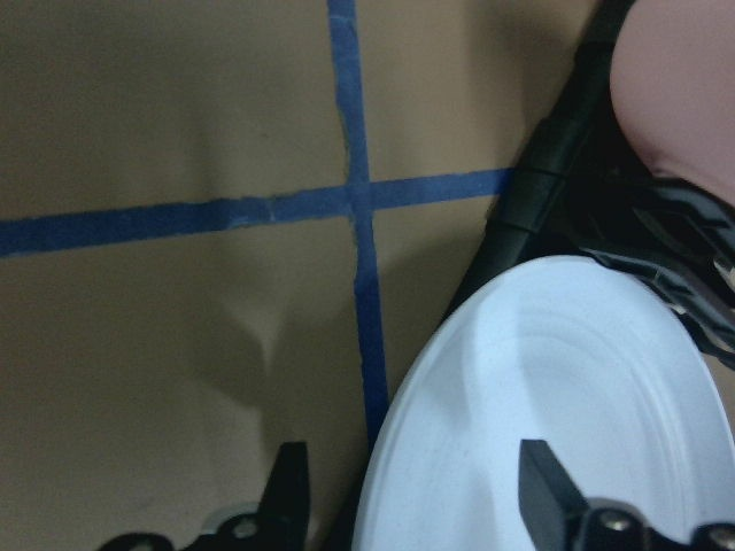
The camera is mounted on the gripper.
Work out how far point (x=627, y=357) is from the camera's viewpoint. A rough figure will do. Say it as you would aloud. two hundred twenty-seven millimetres
Tell me if point (x=279, y=131) is beyond 80 millimetres from the camera. yes
does the camera sit more than 100 millimetres from point (x=322, y=84) yes
Compared with point (x=399, y=24), is point (x=25, y=493) farther from the camera? no
